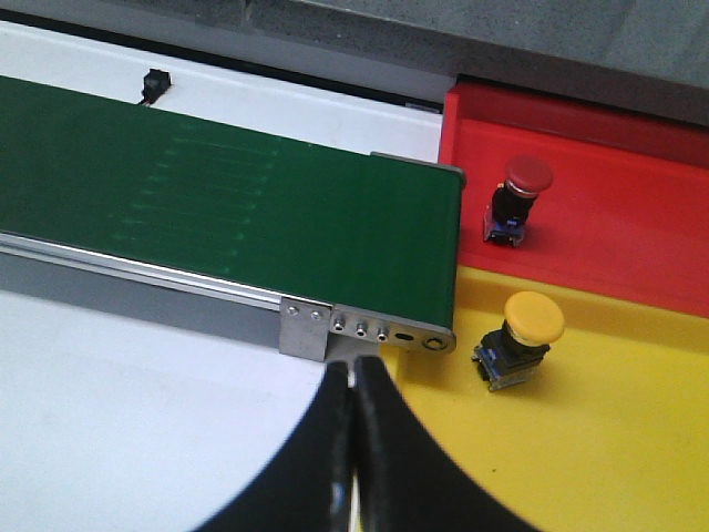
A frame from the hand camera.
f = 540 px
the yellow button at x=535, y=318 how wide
Close to 36 millimetres.
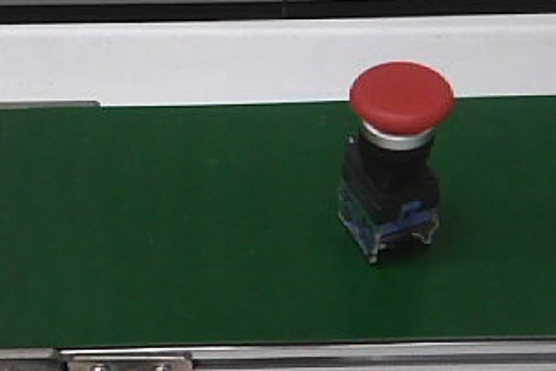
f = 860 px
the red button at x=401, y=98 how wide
Close to 37 millimetres.
